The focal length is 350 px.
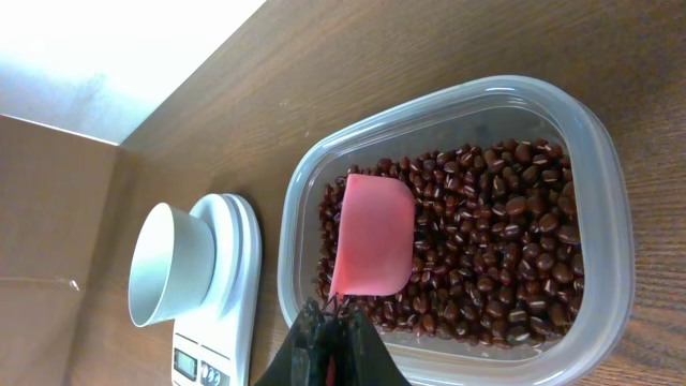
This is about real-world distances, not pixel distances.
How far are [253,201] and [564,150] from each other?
12.62 inches

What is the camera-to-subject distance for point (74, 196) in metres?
0.977

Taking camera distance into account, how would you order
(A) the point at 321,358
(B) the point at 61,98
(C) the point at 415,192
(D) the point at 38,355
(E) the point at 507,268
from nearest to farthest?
(A) the point at 321,358, (E) the point at 507,268, (C) the point at 415,192, (B) the point at 61,98, (D) the point at 38,355

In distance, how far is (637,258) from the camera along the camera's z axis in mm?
149

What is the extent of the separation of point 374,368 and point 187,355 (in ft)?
1.309

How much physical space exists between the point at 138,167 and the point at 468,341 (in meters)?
0.871

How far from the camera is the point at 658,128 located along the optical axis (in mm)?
154

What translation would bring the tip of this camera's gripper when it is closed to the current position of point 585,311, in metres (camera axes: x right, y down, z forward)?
(0.070, -0.001, 0.003)

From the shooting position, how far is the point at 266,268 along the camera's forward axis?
347 mm

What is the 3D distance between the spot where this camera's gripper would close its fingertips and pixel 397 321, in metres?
0.089

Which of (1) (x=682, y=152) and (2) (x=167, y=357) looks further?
(2) (x=167, y=357)

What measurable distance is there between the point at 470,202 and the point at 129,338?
0.657 m

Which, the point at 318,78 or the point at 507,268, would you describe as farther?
the point at 318,78

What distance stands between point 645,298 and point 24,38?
0.899m

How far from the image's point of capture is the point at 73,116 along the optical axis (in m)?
0.906

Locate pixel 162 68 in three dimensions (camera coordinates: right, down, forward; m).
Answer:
(-0.350, -0.245, 0.680)

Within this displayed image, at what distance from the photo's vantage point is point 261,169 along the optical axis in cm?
40.1

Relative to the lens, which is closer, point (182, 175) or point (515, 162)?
point (515, 162)

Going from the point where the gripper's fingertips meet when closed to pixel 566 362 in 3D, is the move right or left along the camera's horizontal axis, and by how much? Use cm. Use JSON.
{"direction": "right", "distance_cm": 6.6}

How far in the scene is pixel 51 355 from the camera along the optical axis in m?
0.890

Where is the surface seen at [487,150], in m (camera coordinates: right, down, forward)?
(0.069, -0.020, 0.164)

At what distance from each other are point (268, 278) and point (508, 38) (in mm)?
281

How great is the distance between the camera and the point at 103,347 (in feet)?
2.303

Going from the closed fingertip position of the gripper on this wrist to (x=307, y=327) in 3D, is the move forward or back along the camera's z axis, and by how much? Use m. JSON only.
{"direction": "back", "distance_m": 0.020}

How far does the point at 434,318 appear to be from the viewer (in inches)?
6.32

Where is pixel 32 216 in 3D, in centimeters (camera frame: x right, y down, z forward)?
(-81.0, 6.2, 90.8)

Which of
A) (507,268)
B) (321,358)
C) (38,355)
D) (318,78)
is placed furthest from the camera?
(38,355)
